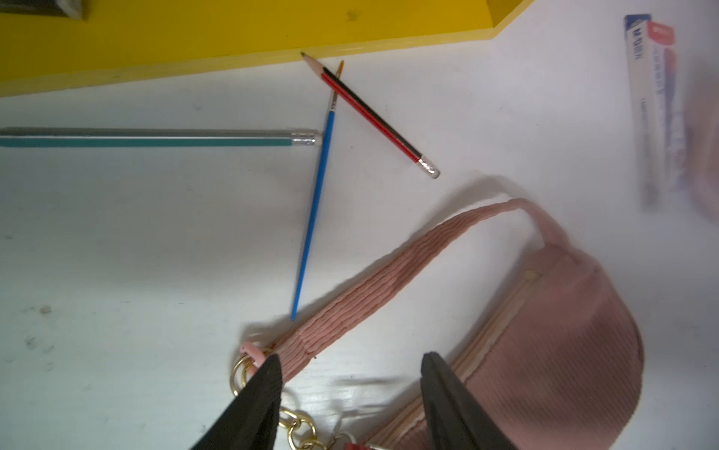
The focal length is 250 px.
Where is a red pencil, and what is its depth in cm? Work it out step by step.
Pixel: (323, 72)
Edges: (300, 52), (438, 176)
Span in the image = sqrt((438 - 300)**2 + (176 - 52)**2) = 186 px
True span ~ 12.1 cm
Distance from the camera = focal length * true span / span in the image = 250 * 12.1 / 186 = 16.3 cm
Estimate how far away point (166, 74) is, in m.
0.142
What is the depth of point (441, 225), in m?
0.188
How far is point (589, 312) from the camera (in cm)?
18.9
